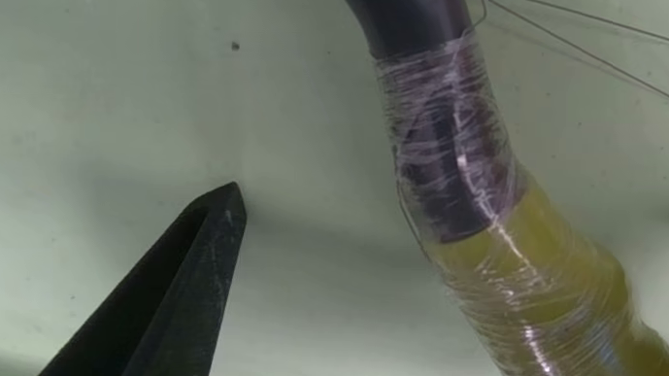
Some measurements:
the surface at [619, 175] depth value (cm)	12.1
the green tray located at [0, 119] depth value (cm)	13.2
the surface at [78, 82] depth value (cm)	12.9
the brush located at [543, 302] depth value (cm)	9.8
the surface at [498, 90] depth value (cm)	12.0
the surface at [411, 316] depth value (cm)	13.4
